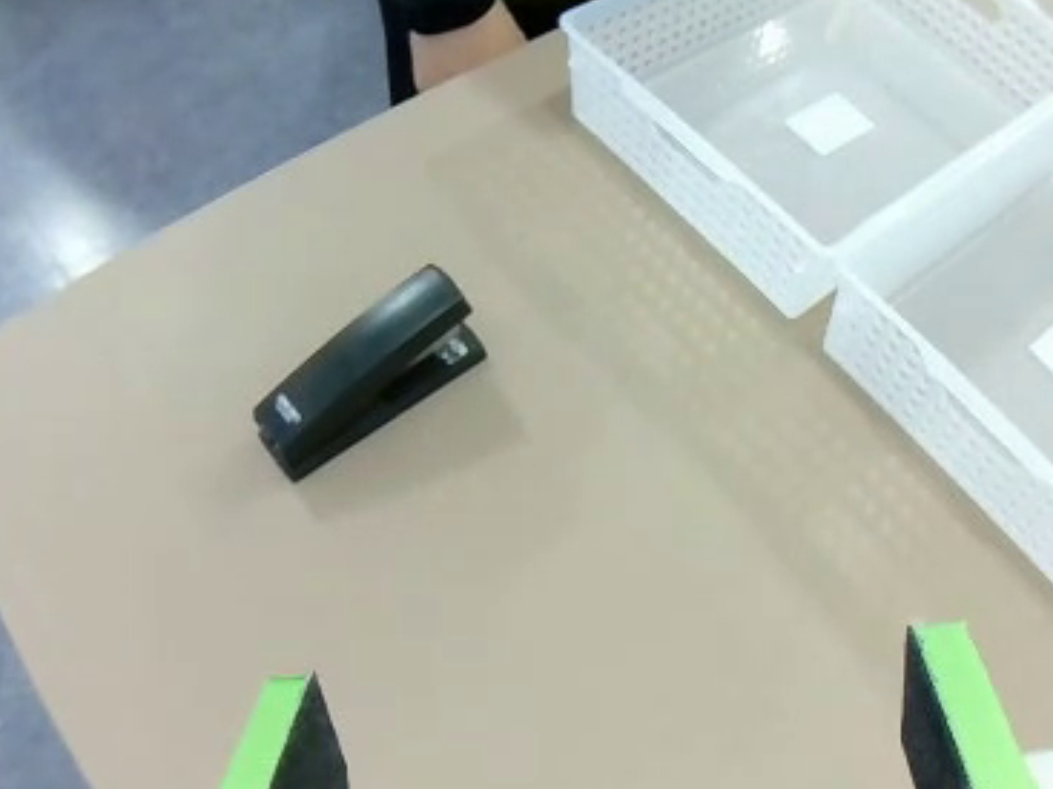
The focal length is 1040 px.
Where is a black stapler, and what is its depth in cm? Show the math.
Position in the image: (408, 342)
Opposite edges: (262, 441), (467, 304)
Size in pixels = √((467 − 262)² + (441 − 304)²) = 247 px
Actual size ≈ 11.5 cm
Distance = focal length × actual size ÷ size in pixels = 1040 × 11.5 ÷ 247 = 48.4 cm
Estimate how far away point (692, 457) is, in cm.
51.2
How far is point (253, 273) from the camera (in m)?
0.557
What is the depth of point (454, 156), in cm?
60.8
